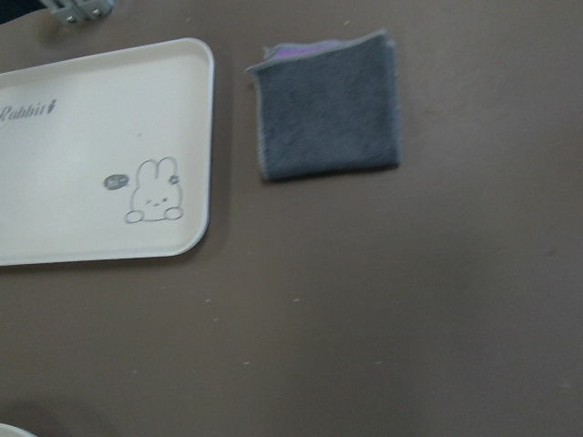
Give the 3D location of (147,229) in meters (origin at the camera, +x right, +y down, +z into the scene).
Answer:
(-0.137, 0.012, 0.398)

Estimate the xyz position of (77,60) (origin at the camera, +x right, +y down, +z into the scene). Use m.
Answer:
(-0.239, -0.174, 0.467)

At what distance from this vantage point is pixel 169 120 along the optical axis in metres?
0.423

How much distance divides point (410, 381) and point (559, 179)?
0.195 metres

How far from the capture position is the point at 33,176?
446 millimetres

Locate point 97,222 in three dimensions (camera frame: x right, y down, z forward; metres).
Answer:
(-0.192, 0.005, 0.413)

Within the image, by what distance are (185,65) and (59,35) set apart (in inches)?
6.99

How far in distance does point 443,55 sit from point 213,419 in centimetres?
37.0

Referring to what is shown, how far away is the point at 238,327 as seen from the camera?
0.358 metres

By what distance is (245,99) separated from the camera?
1.346 ft

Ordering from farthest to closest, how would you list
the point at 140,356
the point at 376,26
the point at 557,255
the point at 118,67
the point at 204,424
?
the point at 118,67 > the point at 376,26 > the point at 140,356 > the point at 204,424 > the point at 557,255

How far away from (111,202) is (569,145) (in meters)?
0.408

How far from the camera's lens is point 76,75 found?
46.6 cm

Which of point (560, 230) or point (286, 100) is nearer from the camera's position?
point (560, 230)

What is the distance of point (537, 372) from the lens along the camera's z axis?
30.0 centimetres

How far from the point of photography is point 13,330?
408 mm

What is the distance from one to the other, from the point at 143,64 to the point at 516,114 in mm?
367

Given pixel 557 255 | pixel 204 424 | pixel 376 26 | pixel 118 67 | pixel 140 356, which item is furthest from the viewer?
pixel 118 67

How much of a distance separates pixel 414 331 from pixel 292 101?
0.225 metres

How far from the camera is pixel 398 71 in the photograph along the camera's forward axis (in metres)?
0.381

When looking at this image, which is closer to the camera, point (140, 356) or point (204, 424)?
point (204, 424)

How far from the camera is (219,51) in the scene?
43.1 centimetres

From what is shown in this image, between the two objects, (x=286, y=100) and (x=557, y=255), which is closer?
(x=557, y=255)
